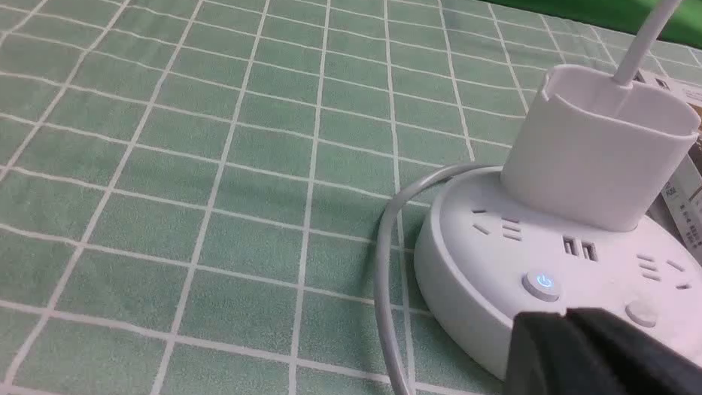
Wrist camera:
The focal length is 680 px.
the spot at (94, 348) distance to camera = 0.252 meters
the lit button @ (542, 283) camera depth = 0.289 meters
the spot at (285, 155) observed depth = 0.378 meters
